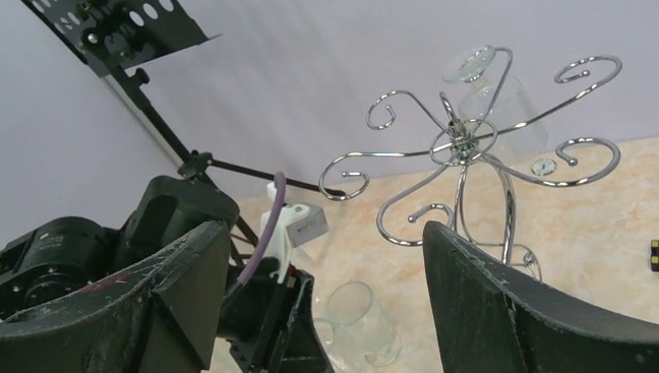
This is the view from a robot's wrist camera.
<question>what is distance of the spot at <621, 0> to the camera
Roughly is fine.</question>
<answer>about 57 centimeters</answer>
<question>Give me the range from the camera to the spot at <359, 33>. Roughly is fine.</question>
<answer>about 73 centimeters</answer>
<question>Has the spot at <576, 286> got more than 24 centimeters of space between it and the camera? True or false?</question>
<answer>true</answer>
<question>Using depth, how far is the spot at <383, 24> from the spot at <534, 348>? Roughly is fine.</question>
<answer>about 70 centimeters</answer>
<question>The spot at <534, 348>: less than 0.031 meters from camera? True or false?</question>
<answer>false</answer>
